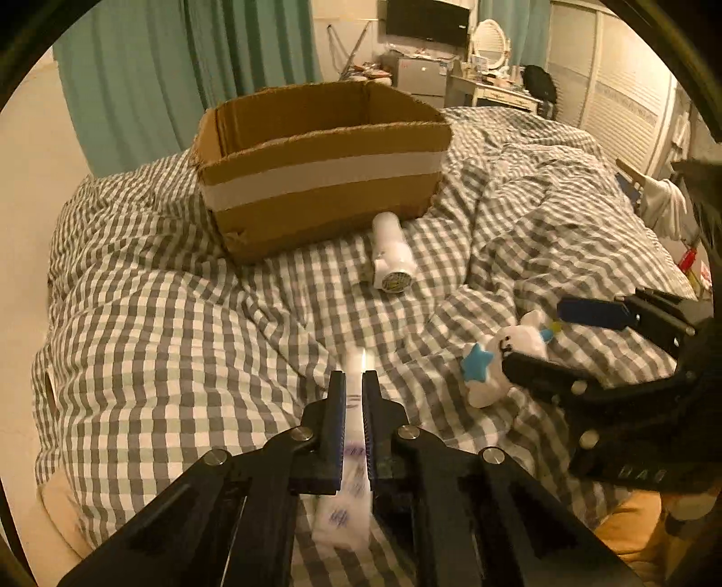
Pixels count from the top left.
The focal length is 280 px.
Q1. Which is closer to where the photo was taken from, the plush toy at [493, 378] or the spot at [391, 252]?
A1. the plush toy

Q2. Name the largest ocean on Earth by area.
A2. The Pacific Ocean

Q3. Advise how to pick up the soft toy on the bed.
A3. Grip its body gently

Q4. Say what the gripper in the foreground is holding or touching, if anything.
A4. A white tube

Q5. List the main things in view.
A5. An open cardboard box, a white hair dryer-like object, a small white plush toy, a white tube, a checkered bedspread, green curtains, a TV and a dressing table with a mirror.

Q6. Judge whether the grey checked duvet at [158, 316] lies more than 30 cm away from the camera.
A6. no

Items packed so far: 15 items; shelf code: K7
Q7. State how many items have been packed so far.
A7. 15 items

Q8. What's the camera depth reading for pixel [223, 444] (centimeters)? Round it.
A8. 14 cm

